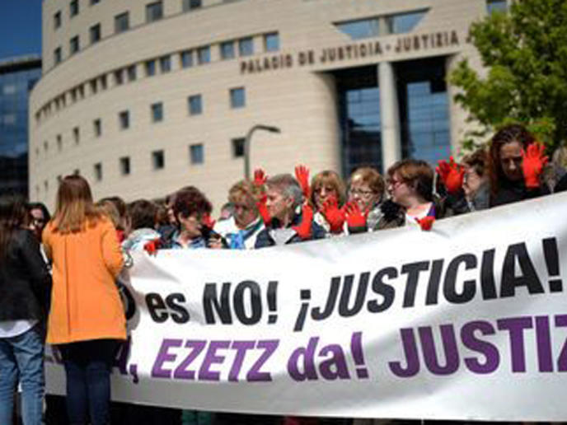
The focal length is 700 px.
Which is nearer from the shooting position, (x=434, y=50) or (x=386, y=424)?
(x=386, y=424)

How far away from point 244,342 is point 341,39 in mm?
37496

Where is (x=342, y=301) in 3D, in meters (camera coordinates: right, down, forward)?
(0.37, 0.56, 4.42)

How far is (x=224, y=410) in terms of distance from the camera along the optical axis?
15.6ft

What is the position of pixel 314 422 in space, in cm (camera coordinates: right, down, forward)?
(22, 147, 491)

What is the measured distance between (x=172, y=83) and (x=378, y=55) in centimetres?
1358

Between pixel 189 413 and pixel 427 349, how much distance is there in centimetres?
225

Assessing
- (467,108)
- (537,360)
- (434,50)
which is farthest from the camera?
(434,50)

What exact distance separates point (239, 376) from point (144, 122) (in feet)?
142

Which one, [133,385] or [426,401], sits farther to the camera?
[133,385]

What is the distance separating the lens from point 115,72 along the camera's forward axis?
159 ft

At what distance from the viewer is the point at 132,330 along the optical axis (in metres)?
5.26

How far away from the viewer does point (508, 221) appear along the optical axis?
3926mm

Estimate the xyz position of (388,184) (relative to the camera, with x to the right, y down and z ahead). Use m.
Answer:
(0.79, -0.21, 5.26)

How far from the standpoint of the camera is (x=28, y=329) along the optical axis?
16.9ft

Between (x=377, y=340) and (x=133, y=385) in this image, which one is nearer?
(x=377, y=340)

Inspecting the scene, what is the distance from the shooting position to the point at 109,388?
482 cm

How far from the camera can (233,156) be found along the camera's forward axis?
42.8 m

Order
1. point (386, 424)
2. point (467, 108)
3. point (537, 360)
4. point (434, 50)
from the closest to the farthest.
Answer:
point (537, 360)
point (386, 424)
point (467, 108)
point (434, 50)

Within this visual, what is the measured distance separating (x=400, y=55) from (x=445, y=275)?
37.1 m

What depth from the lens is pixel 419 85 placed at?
42.7 metres

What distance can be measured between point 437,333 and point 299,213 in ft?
5.62

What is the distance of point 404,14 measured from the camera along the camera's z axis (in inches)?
1559
